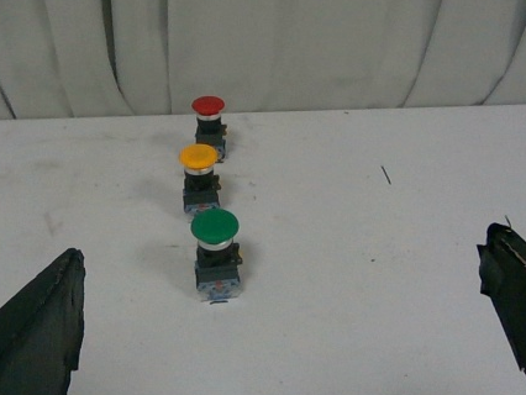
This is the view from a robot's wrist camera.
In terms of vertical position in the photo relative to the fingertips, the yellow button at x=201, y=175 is further up.
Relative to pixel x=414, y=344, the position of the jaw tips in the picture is higher.
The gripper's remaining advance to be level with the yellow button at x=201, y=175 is 0.327 m.
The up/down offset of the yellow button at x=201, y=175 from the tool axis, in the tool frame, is 0.203 m down.
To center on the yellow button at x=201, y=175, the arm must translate left.
